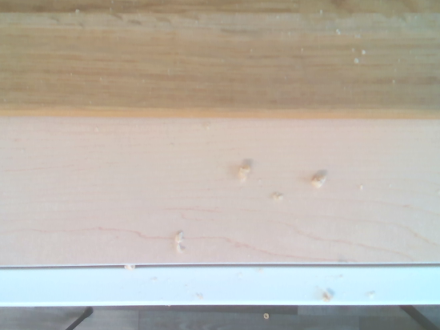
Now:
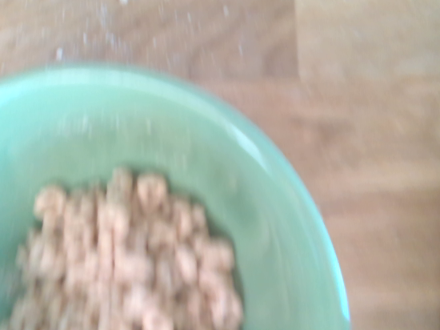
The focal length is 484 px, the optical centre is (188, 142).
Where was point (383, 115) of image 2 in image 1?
out of view
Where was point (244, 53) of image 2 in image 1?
out of view
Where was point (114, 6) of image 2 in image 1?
out of view
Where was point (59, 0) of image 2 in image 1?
out of view
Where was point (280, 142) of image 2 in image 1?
out of view
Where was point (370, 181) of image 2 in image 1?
out of view
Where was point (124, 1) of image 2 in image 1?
out of view
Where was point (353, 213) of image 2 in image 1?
out of view
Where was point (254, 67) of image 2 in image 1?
out of view
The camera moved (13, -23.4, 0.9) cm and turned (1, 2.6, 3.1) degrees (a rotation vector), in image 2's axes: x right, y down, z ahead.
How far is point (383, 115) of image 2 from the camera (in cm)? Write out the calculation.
Match in image 1: out of view, so can't triangulate
Depth by eye ≈ 22.9 cm
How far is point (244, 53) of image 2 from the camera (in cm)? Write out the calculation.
Match in image 1: out of view, so can't triangulate
Depth by eye ≈ 23.0 cm
